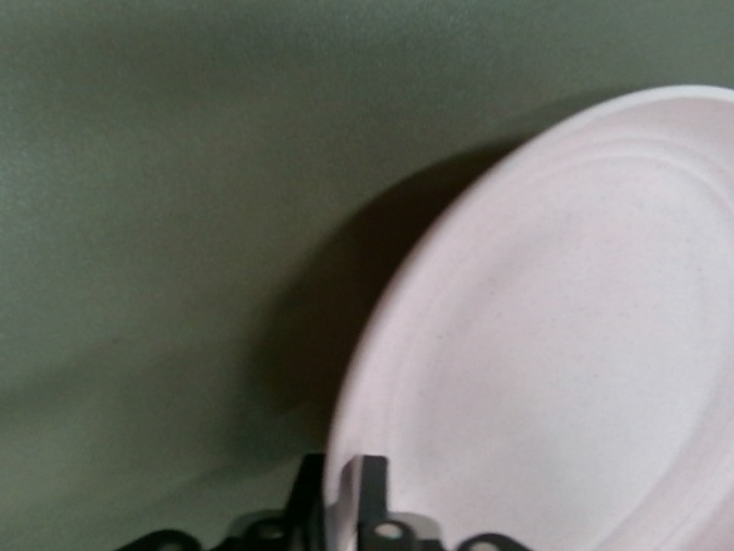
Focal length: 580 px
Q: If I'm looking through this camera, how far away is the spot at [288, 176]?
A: 14.5cm
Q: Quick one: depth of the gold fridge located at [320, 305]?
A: no gold fridge visible
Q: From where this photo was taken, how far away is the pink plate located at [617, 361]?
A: 18.6cm
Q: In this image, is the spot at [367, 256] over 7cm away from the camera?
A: yes
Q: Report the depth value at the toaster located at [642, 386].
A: no toaster in view
